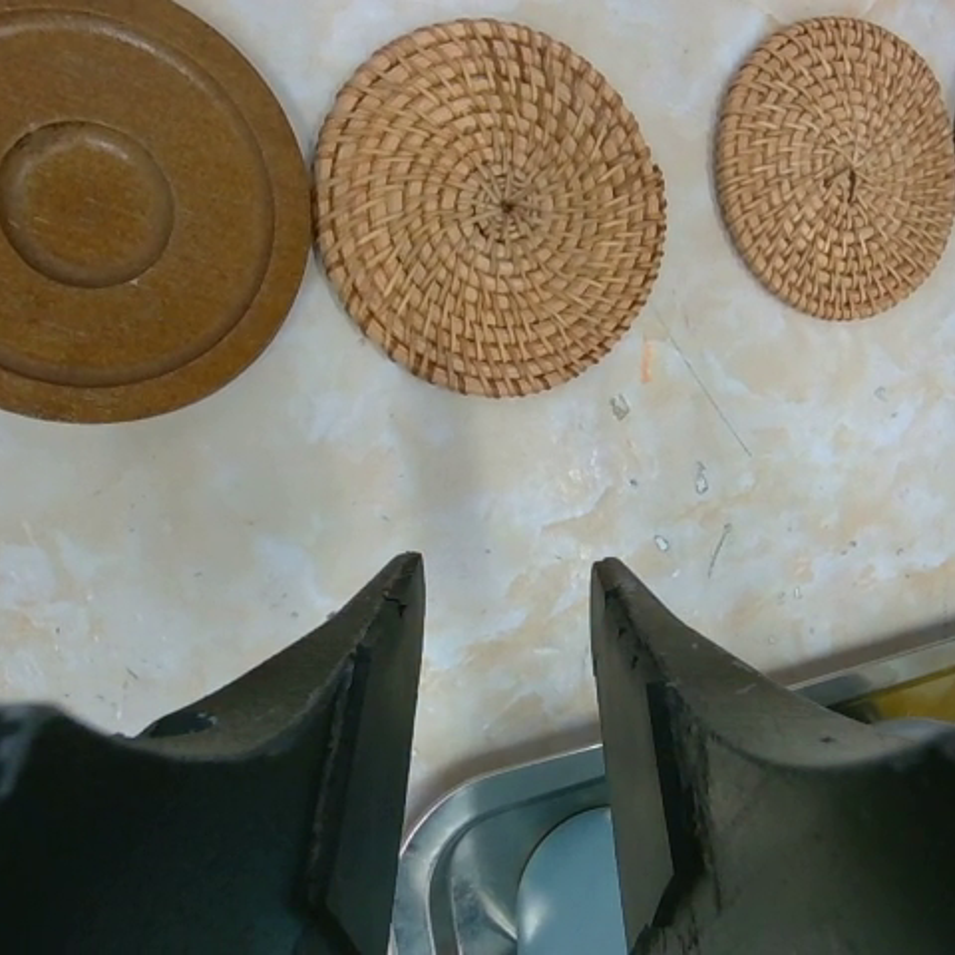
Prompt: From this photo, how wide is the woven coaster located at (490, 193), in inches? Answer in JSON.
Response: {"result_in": 4.1}

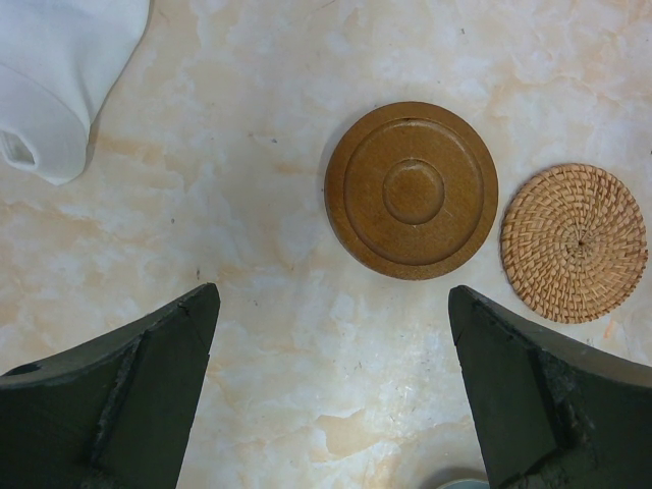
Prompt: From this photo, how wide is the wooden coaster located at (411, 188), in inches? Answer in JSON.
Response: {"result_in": 4.2}

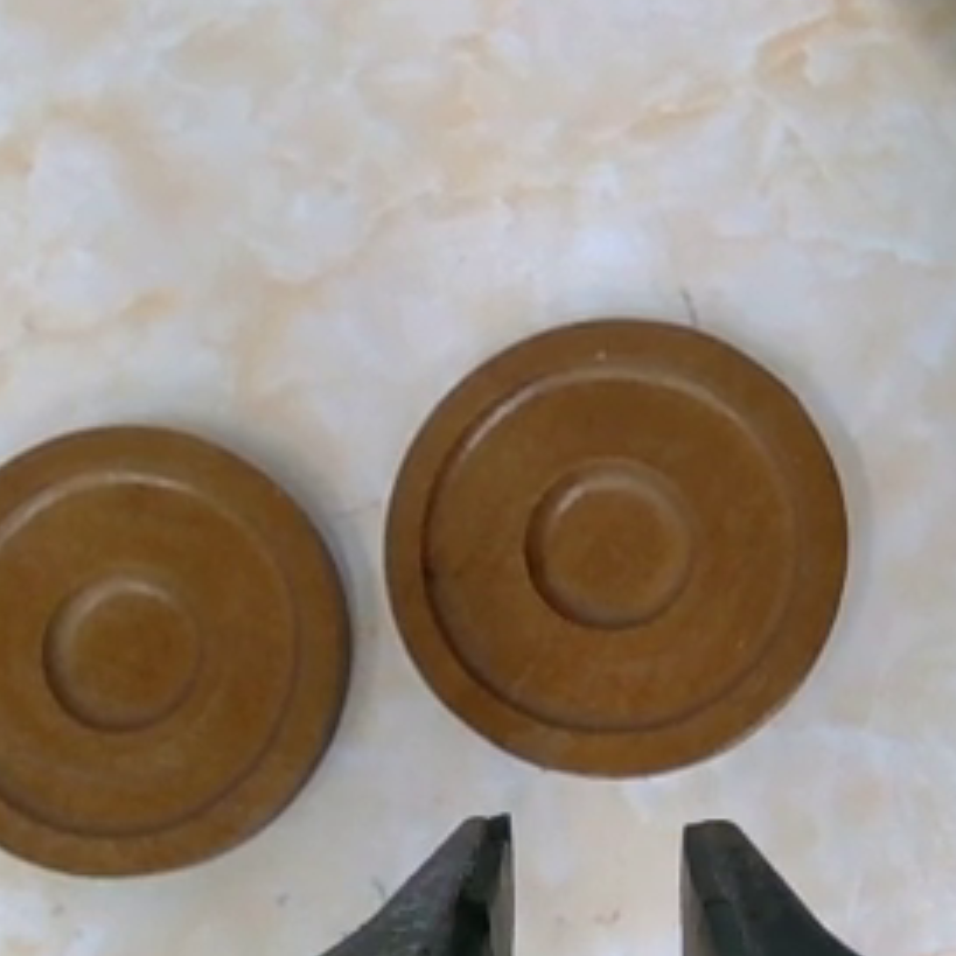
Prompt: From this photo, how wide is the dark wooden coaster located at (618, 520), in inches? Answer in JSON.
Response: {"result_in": 4.2}

